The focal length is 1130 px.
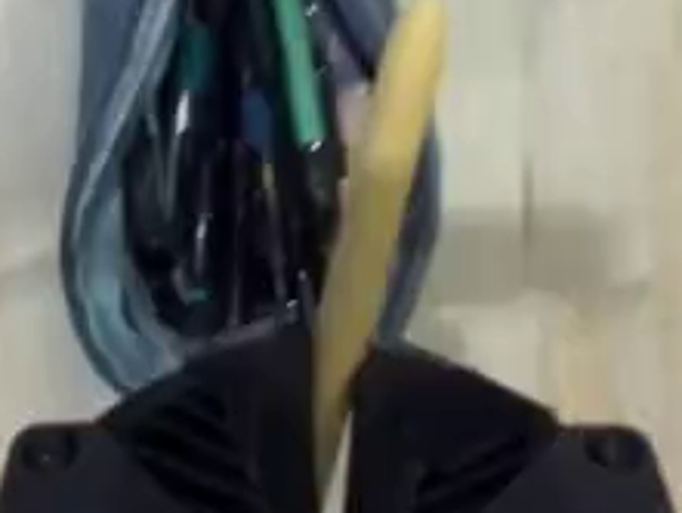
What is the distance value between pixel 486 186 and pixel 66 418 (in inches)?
6.91

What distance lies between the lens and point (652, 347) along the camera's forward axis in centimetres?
42.4

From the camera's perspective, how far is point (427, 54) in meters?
0.190

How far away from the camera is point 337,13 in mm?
336

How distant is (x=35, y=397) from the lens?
0.410 metres

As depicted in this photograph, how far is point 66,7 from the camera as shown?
1.308 feet

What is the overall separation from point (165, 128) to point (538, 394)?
0.557 ft

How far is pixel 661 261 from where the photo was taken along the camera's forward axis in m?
0.422

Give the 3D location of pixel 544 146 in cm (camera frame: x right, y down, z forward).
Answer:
(7.4, -4.0, 41.5)

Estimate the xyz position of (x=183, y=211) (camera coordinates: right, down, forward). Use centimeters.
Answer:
(-5.3, -1.5, 37.8)

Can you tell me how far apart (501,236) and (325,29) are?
0.106 m

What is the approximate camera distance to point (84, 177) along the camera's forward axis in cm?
32.1

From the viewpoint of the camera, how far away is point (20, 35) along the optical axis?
39.8cm

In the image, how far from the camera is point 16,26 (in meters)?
0.398

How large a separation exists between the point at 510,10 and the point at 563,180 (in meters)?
0.064

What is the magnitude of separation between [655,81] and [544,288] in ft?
0.281

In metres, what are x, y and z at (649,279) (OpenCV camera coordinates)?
(0.115, 0.009, 0.422)

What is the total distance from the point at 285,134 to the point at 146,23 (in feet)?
0.226
